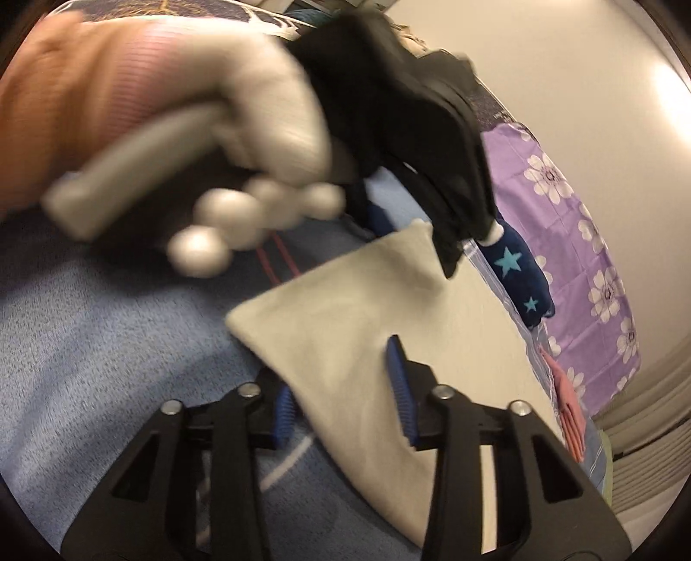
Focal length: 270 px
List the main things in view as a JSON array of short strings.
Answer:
["black gripper jaws", "cream cloth", "blue fabric surface", "purple floral cloth", "dark blue cloth with stars", "pink cloth", "blurry hand-held black device"]
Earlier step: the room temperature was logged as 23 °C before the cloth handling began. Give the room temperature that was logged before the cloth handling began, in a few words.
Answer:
23 °C
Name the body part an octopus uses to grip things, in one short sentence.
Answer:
An octopus grips things with the suckers on its arms.
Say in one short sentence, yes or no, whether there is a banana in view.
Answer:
No, there is no banana in view.
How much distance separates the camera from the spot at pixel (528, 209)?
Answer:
The distance between the camera and the spot at pixel (528, 209) comes out to 856mm.
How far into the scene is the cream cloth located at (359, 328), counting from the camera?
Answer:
Seen from the camera, the cream cloth located at (359, 328) lies at a depth of 123mm.
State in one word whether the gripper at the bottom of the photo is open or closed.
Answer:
Open
